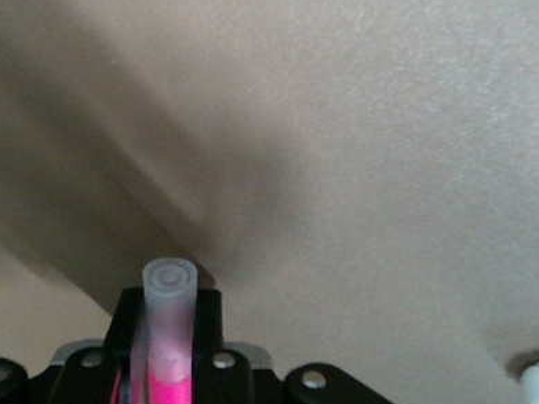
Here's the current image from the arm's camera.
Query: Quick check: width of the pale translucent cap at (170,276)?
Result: Something like 0.5 in.
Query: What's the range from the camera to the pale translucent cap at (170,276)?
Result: Around 5.7 in.
